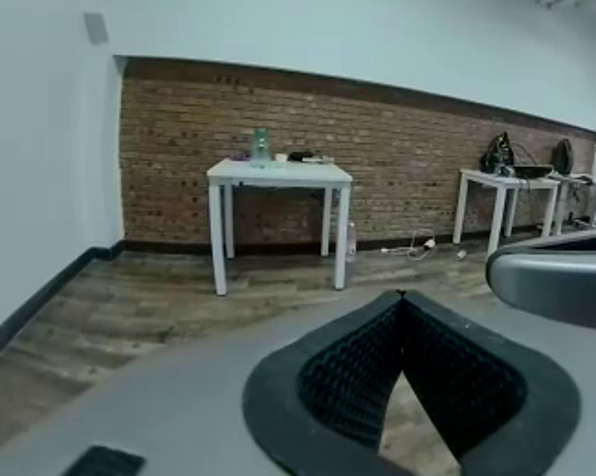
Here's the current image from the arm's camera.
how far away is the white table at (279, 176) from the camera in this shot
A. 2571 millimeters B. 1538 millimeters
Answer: B.
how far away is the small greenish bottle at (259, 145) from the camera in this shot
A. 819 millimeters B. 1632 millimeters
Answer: B.
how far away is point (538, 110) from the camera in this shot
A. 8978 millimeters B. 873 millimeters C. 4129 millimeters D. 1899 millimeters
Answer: D.
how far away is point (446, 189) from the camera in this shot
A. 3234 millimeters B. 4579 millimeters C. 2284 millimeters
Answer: C.
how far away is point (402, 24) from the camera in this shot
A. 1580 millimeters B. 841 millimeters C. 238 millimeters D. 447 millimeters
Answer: A.
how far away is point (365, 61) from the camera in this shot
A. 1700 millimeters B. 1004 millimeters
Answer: A.
